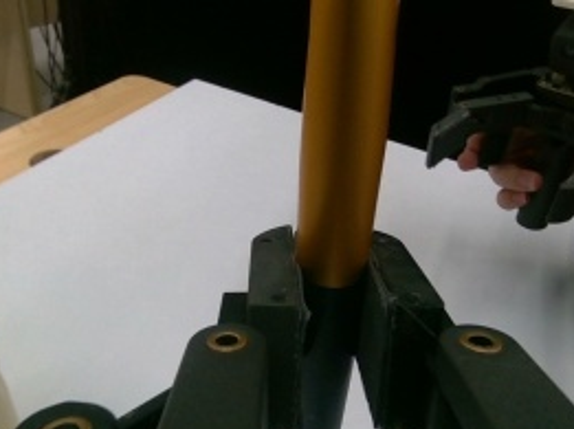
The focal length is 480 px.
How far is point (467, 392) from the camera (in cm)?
6.3
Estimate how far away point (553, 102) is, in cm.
29.4
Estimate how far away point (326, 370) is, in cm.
9.8
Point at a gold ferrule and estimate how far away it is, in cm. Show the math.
Pixel: (355, 25)
Edges: (302, 139), (384, 145)
Apparent size = sqrt((384 - 302)^2 + (145 - 139)^2) = 82 px
True size ≈ 1.4 cm
Depth = focal length * true size / apparent size = 480 * 1.4 / 82 = 8.2 cm
